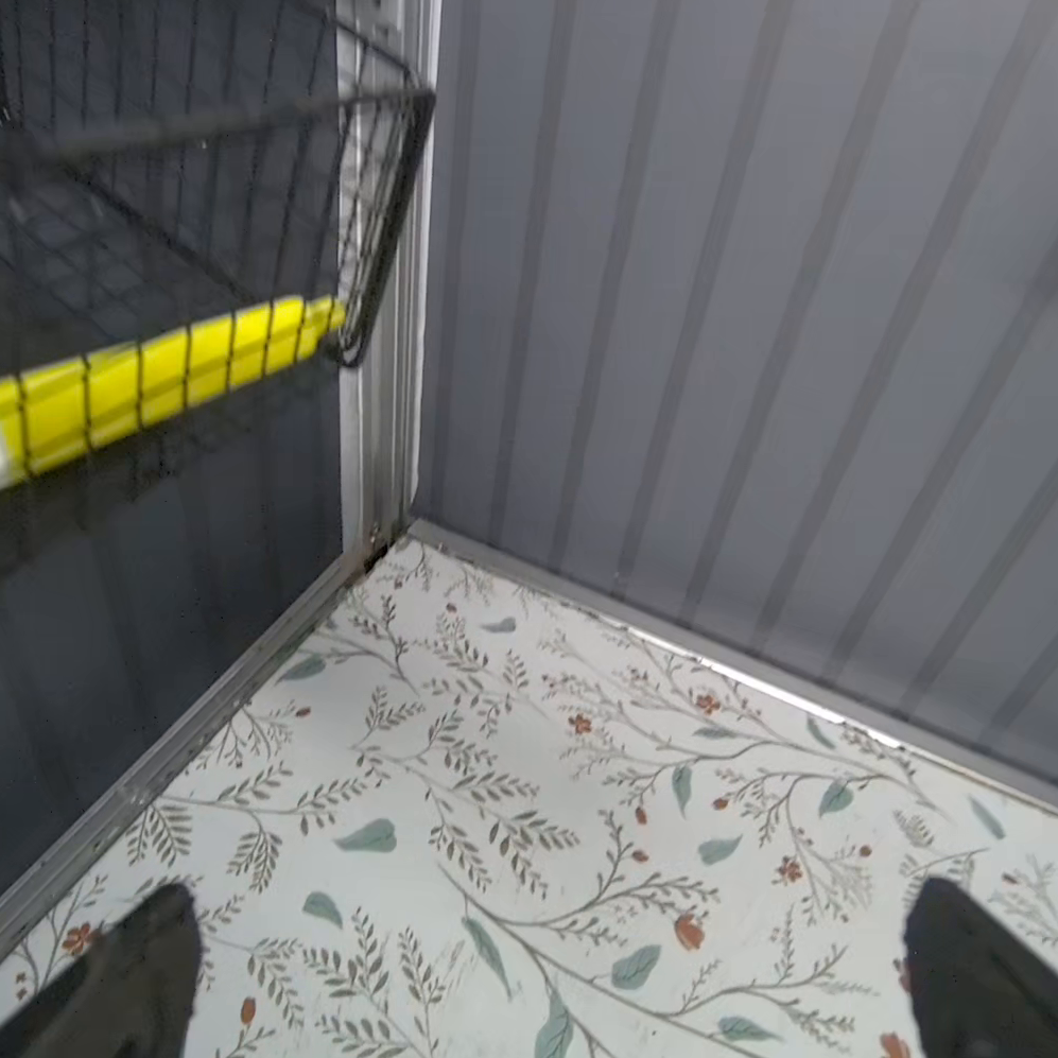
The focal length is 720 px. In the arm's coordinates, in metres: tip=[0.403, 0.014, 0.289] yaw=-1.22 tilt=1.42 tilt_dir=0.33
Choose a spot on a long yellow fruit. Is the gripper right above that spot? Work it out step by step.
Long yellow fruit: pixel (1, 430)
Spot straight below the gripper: below the picture
Error right in the picture ≈ -0.098 m
Error up in the picture ≈ 0.062 m
Picture right, in the arm's axes = (cos(yaw), sin(yaw)) = (cos(-1.22), sin(-1.22)) = (0.344, -0.939)
Picture up, in the arm's axes = (-sin(yaw), cos(yaw)) = (0.939, 0.344)
Move = error right · picture right + error up · picture up = -0.098 · (0.344, -0.939) + 0.062 · (0.939, 0.344) = (0.025, 0.113) m
New position = tip + move = (0.403, 0.014) + (0.025, 0.113) = (0.428, 0.127) m
Distance to move = √(0.025² + 0.113²) = 0.116 m
Lined up (within 0.02 m)? 0.116 ≥ 0.02, so no
